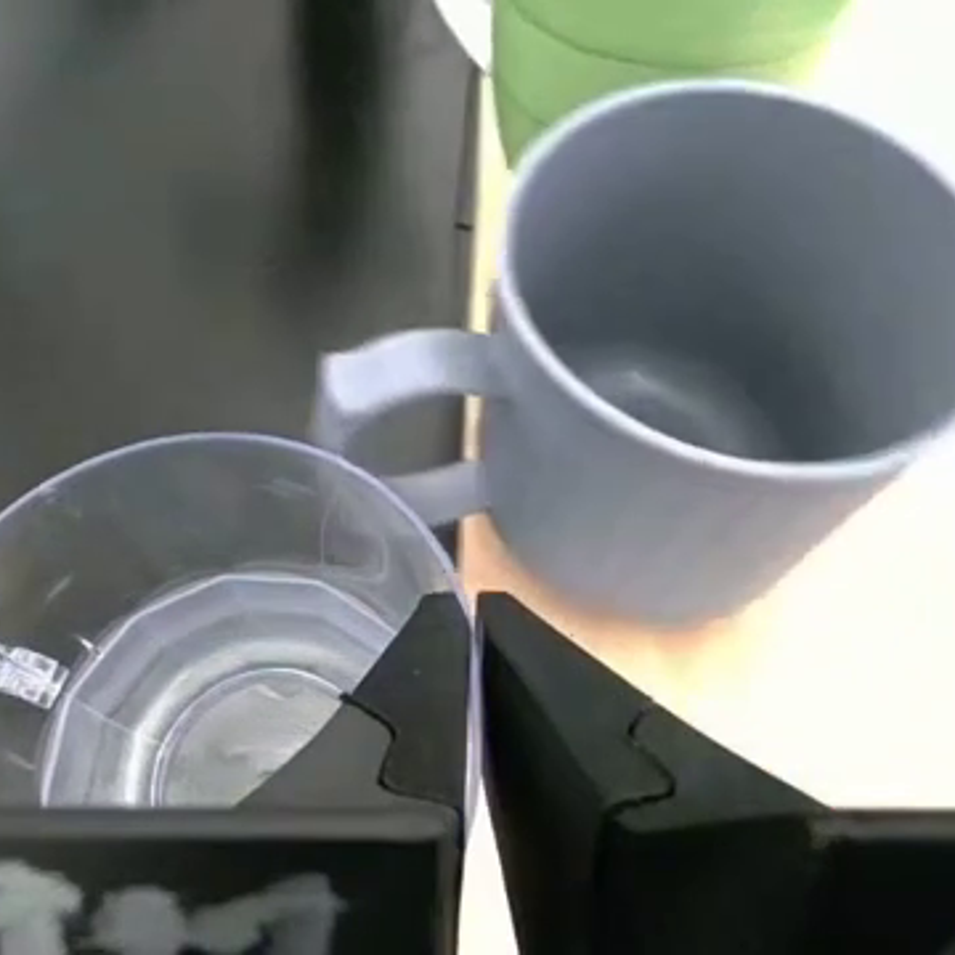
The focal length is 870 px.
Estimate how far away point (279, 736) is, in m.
0.144
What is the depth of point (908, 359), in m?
0.160
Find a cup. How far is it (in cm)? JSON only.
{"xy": [741, 346], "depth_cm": 20.6}
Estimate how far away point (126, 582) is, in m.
0.143
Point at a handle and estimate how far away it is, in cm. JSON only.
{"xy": [11, 664], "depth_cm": 13.3}
